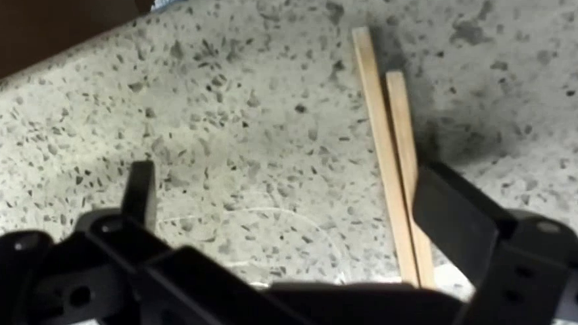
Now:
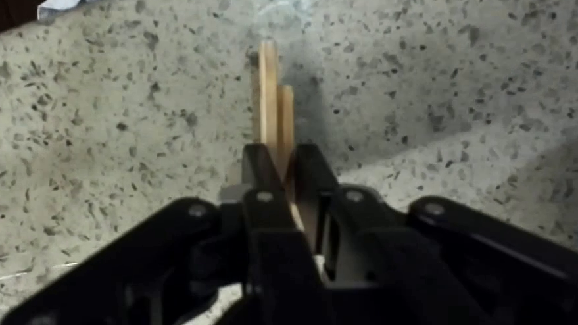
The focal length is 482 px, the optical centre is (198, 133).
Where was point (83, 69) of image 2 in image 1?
[258, 47]
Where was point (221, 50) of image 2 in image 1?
[421, 21]
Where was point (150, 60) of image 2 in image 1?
[334, 36]
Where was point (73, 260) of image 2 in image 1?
[253, 236]
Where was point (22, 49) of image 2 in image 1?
[193, 27]
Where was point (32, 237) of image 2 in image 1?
[213, 211]
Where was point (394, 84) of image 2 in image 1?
out of view
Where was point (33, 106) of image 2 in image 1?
[208, 87]
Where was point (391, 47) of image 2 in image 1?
out of view
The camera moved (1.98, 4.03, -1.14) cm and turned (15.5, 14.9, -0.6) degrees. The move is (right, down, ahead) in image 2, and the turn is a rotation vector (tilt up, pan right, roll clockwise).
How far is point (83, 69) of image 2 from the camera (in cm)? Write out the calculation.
Same point in image 1: (258, 47)
Lens distortion: small
Without the rotation = (258, 47) rotated by (-15.5, -14.9, 0.6) degrees = (131, 179)
Parallax in y = 179 - 69 = 110 px
Pixels from centre = 179 - 133 = 46 px
Depth = (focal length * move down - pixels from centre * move ahead) / parallax = (482 * 4.03 - 46 * (-1.14)) / 110 = (1942.46 - (-52.44)) / 110 = 1994.9 / 110 = 18.1 cm
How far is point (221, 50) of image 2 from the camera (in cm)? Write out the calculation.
Same point in image 1: (421, 21)
Lens distortion: small
Without the rotation = (421, 21) rotated by (-15.5, -14.9, 0.6) degrees = (279, 159)
Parallax in y = 159 - 50 = 109 px
Pixels from centre = 159 - 133 = 26 px
Depth = (focal length * move down - pixels from centre * move ahead) / parallax = (482 * 4.03 - 26 * (-1.14)) / 109 = (1942.46 - (-29.64)) / 109 = 1972.1 / 109 = 18.1 cm
